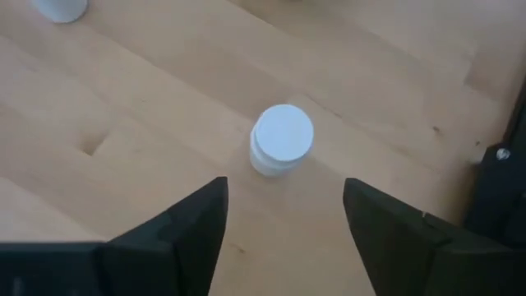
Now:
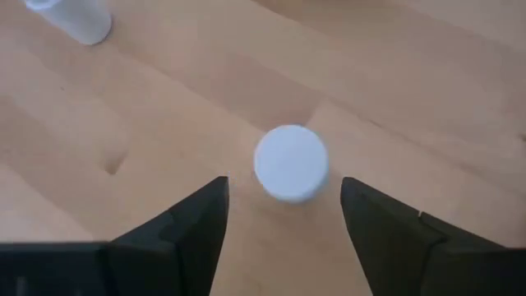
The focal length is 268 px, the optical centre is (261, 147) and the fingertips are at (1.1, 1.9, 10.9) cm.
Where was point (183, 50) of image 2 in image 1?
[165, 39]
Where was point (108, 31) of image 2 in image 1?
[83, 13]
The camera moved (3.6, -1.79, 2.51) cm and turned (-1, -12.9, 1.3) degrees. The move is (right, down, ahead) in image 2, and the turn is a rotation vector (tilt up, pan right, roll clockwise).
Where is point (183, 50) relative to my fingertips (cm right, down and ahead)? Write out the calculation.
Same point in image 1: (165, 39)
Lens distortion: small
Corrected for the turn = (165, 39) rotated by (1, 12.9, -1.3) degrees = (226, 41)
Shift in x = 226 - 183 = 43 px
Pixels from centre = 226 - 261 = -35 px
Depth = (focal length · move right - pixels from centre · move ahead) / shift = (268 · 3.6 - (-35) · 2.51) / 43 = (964.8 - (-87.85)) / 43 = 1052.65 / 43 = 24.5 cm
Right of the camera = (x - centre x) · depth / focal length = (183 - 261) · 24.5 / 268 = -7.1 cm
Down from the camera = (y - centre y) · depth / focal length = (50 - 147) · 24.5 / 268 = -8.9 cm
From the fingertips = (right, down, depth) - fingertips = (-7.1, -8.9, 24.5) - (1.1, 1.9, 10.9) = (-8.2, -10.8, 13.6) cm
Is that point where the fingertips would close? no
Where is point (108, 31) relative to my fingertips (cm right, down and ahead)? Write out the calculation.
Same point in image 1: (83, 13)
Lens distortion: small
Corrected for the turn = (83, 13) rotated by (1, 12.9, -1.3) degrees = (156, 25)
Shift in x = 156 - 108 = 48 px
Pixels from centre = 156 - 261 = -105 px
Depth = (focal length · move right - pixels from centre · move ahead) / shift = (268 · 3.6 - (-105) · 2.51) / 48 = (964.8 - (-263.55)) / 48 = 1228.35 / 48 = 25.6 cm
Right of the camera ≈ -14.8 cm
Down from the camera ≈ -11.2 cm
From the fingertips = (right, down, depth) - fingertips = (-14.8, -11.2, 25.6) - (1.1, 1.9, 10.9) = (-15.9, -13.1, 14.7) cm
Is that point where the fingertips would close? no
